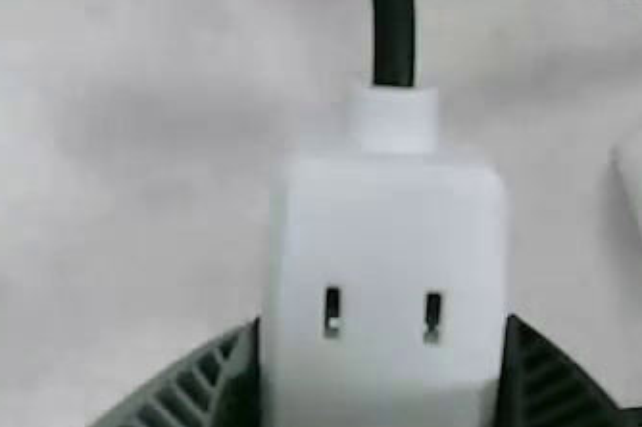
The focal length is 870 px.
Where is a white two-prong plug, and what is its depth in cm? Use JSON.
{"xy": [383, 314], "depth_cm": 10.4}
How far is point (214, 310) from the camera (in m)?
0.165
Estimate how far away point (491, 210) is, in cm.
10.3
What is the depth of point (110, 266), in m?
0.158
